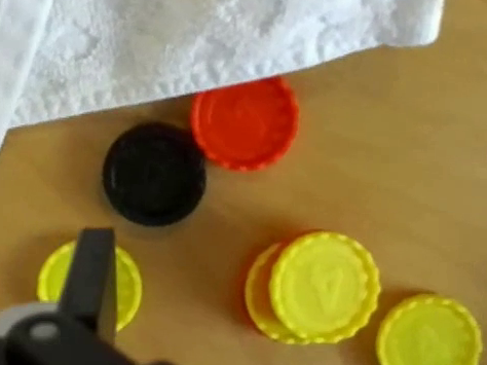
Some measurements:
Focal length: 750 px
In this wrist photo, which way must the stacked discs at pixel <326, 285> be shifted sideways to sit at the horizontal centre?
left
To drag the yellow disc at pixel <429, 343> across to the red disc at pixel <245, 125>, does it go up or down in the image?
up
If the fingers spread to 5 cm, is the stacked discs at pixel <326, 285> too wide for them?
nope
